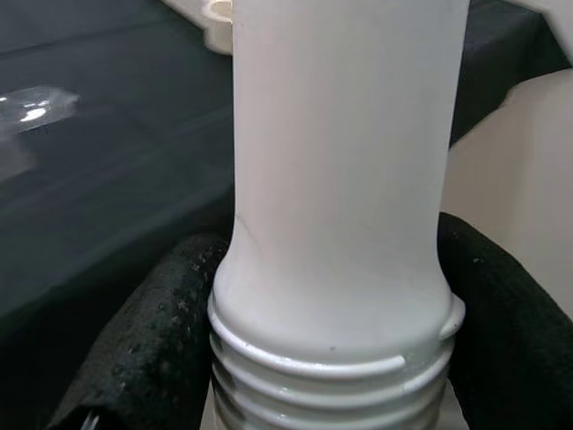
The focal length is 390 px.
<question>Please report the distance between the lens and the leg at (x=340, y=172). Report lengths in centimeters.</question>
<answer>about 5.8 centimeters</answer>
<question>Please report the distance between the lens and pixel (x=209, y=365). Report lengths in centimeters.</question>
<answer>about 7.0 centimeters</answer>
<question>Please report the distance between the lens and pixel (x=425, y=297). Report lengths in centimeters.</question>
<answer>about 6.6 centimeters</answer>
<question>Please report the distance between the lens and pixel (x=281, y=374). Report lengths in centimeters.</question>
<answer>about 6.2 centimeters</answer>
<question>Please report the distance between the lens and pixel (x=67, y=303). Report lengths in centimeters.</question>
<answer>about 20.3 centimeters</answer>
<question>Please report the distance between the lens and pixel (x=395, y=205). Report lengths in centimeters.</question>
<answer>about 6.0 centimeters</answer>
